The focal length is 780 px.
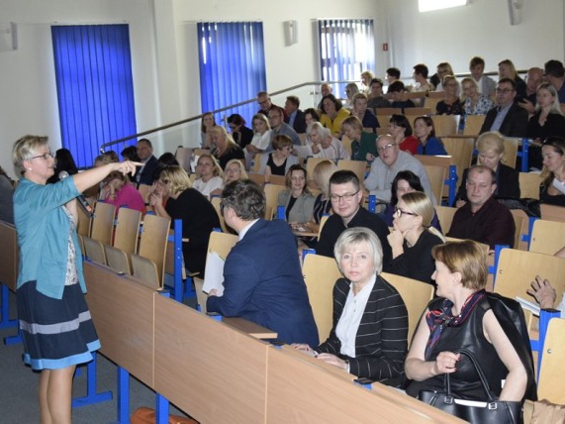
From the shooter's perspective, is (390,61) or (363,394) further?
(390,61)

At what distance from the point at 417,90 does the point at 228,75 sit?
3.54 meters

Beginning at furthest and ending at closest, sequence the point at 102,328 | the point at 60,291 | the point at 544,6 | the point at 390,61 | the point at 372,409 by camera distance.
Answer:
the point at 390,61
the point at 544,6
the point at 102,328
the point at 60,291
the point at 372,409

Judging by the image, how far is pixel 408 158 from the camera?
6.42m

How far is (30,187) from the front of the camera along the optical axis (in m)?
3.50

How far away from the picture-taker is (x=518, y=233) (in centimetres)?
482

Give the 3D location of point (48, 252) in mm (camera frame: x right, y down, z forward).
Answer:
(-1050, 180, 3521)

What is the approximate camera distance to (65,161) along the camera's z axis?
971cm

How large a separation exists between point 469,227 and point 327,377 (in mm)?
2695

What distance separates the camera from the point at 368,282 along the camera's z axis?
3.26m

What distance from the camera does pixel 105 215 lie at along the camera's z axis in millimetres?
6298

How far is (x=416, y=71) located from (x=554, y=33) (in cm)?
207

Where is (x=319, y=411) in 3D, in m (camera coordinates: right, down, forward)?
(0.11, 0.62, 2.45)

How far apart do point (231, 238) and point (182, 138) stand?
9164 millimetres

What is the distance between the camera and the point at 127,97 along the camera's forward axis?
42.9 feet

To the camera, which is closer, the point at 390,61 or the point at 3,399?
the point at 3,399

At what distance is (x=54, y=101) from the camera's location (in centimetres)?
1271

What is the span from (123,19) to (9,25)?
71.3 inches

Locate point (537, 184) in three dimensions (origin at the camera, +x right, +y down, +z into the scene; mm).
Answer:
(1895, -202, 5820)

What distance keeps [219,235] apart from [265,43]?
10.1 metres

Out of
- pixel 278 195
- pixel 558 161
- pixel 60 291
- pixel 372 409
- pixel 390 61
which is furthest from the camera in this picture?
pixel 390 61

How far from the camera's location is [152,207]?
6.81 meters
